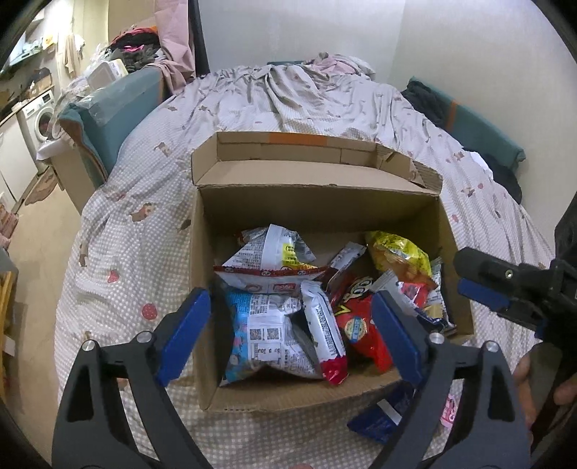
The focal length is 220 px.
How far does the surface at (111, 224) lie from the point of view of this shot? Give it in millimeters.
294 mm from the camera.

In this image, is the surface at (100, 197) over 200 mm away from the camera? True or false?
True.

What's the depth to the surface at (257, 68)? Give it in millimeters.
Roughly 1005 mm.

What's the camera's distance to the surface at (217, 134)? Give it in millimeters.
About 317 mm from the camera.

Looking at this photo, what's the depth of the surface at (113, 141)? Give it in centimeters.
Looks like 32.0 cm.

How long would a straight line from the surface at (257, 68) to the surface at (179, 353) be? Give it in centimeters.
Around 135.9 cm.

